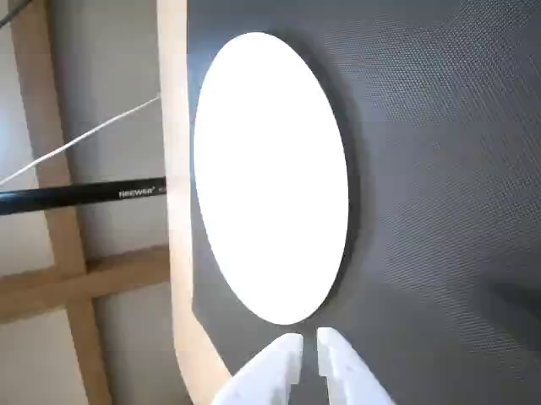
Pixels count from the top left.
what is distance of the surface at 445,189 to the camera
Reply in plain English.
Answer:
From where the picture was taken, the surface at 445,189 is about 5.6 in away.
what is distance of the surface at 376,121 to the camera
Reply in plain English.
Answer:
From where the picture was taken, the surface at 376,121 is about 6.2 in away.
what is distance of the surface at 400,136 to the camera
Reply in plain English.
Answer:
From where the picture was taken, the surface at 400,136 is about 5.9 in away.
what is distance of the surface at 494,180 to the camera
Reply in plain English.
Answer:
From where the picture was taken, the surface at 494,180 is about 5.0 in away.
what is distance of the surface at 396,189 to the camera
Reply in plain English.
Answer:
From where the picture was taken, the surface at 396,189 is about 6.2 in away.
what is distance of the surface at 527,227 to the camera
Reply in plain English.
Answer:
From where the picture was taken, the surface at 527,227 is about 4.7 in away.
